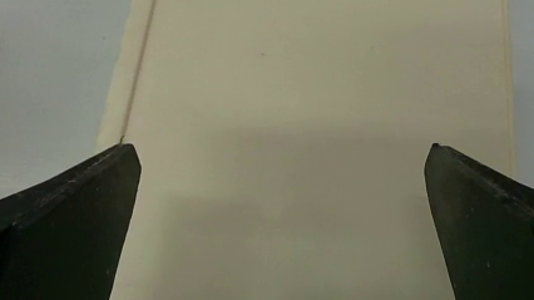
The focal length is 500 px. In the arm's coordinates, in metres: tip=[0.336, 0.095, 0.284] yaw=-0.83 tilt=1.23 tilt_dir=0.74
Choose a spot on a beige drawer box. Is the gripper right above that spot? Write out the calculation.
Beige drawer box: pixel (281, 151)
Going straight down, the gripper lands at: (279, 182)
Error right in the picture ≈ 0.001 m
Error up in the picture ≈ 0.013 m
Picture right, in the arm's axes = (cos(yaw), sin(yaw)) = (cos(-0.83), sin(-0.83)) = (0.675, -0.738)
Picture up, in the arm's axes = (-sin(yaw), cos(yaw)) = (0.738, 0.675)
Move = error right × picture right + error up × picture up = 0.001 × (0.675, -0.738) + 0.013 × (0.738, 0.675) = (0.010, 0.008) m
Goal = tip + move = (0.336, 0.095) + (0.010, 0.008) = (0.346, 0.103) m
Distance to move = √(0.010² + 0.008²) = 0.013 m
Lined up (within 0.02 m)? 0.013 < 0.02, so yes
